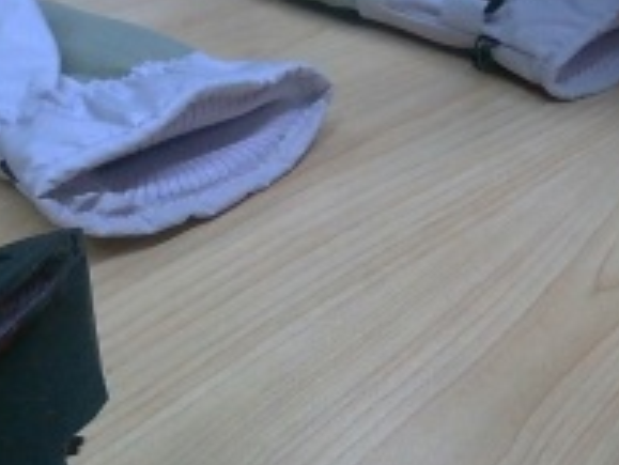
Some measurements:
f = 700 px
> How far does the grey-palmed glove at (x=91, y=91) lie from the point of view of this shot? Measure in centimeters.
22 cm.
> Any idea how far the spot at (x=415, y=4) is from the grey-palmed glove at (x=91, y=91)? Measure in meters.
0.19 m.
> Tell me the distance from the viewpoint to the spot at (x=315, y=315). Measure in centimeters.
19 cm.
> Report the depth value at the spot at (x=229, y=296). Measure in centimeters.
20 cm.
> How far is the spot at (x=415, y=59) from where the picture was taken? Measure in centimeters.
35 cm.
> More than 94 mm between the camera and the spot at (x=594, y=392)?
Yes.
